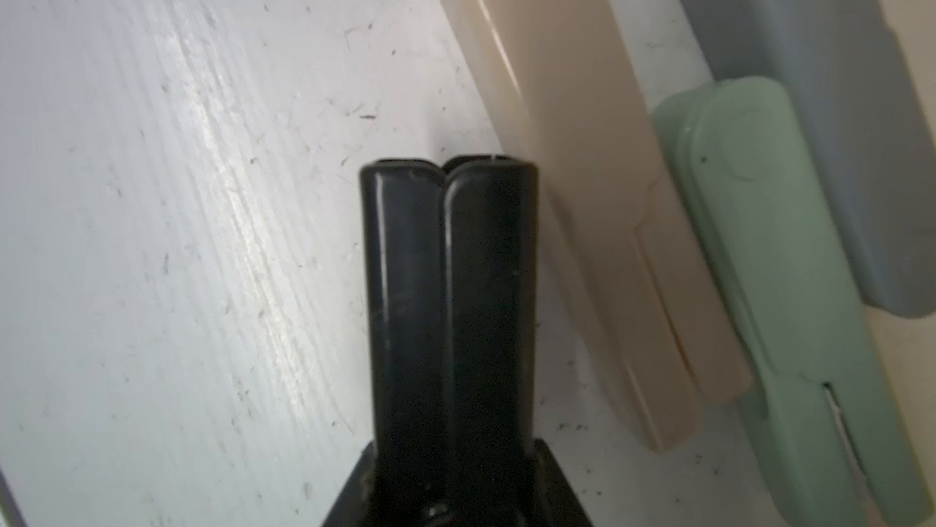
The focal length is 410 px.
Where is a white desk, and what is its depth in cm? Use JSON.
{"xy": [126, 181], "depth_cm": 10.9}
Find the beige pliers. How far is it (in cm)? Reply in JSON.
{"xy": [564, 167], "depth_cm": 9.7}
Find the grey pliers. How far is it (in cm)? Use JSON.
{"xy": [795, 53], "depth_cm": 10.1}
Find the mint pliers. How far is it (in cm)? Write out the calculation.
Pixel: (763, 296)
Edge pixels: (734, 331), (857, 288)
Span in the image = √((857 - 734)² + (331 - 288)²) = 130 px
Actual span ≈ 3.3 cm
Depth = focal length · actual span / span in the image = 410 · 3.3 / 130 = 10.4 cm
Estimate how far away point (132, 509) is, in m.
0.121
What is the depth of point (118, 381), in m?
0.116
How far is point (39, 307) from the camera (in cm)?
11.0
